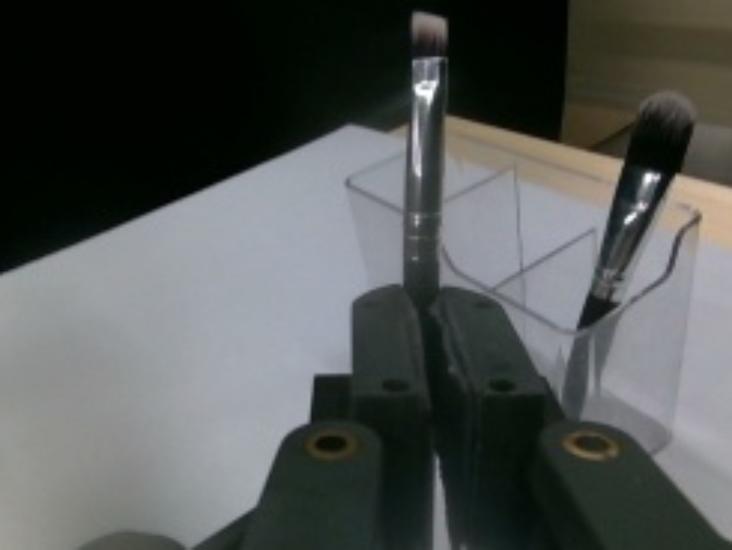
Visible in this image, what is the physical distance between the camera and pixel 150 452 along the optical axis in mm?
302

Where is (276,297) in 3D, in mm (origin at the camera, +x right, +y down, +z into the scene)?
(-55, 14, 397)

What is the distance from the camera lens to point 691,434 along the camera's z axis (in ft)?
0.83

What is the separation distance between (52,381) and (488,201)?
0.871 ft

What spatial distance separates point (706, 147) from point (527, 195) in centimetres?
191.5

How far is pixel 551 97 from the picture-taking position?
1310 millimetres

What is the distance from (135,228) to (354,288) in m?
0.23

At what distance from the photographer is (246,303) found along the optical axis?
0.40 meters

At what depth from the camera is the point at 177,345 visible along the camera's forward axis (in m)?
0.37

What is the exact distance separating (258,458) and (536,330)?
0.15 meters

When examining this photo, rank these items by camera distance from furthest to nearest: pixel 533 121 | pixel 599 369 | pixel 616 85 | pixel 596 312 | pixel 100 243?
pixel 616 85
pixel 533 121
pixel 100 243
pixel 596 312
pixel 599 369

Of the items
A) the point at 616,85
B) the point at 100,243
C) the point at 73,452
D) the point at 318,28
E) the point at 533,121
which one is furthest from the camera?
the point at 616,85

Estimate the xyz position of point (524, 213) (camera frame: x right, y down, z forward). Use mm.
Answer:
(66, -26, 274)

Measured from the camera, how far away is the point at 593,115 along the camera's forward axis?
76.71 inches

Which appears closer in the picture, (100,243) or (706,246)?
(706,246)

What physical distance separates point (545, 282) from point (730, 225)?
0.24m

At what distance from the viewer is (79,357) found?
1.248 ft

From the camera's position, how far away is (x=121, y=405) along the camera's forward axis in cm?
33.6

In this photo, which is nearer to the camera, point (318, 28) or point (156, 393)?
point (156, 393)

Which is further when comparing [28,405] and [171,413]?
[28,405]

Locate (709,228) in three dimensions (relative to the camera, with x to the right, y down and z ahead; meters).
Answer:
(0.216, -0.029, 0.409)

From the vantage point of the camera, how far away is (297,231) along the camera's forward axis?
465 mm

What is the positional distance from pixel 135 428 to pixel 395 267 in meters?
0.16
